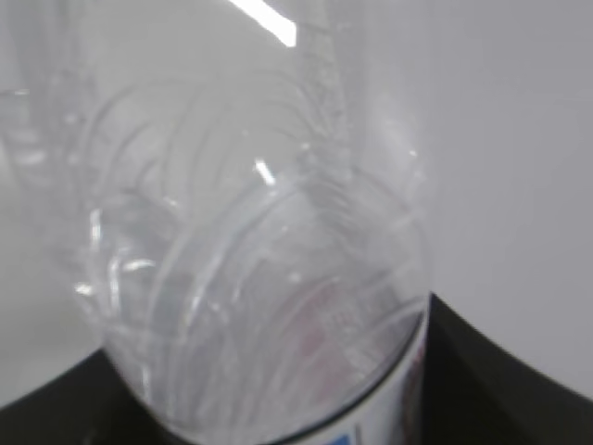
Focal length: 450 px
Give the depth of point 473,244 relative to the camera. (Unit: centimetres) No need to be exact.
29 cm
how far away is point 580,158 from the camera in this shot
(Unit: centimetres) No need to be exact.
27 cm
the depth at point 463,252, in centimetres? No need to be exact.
30 cm
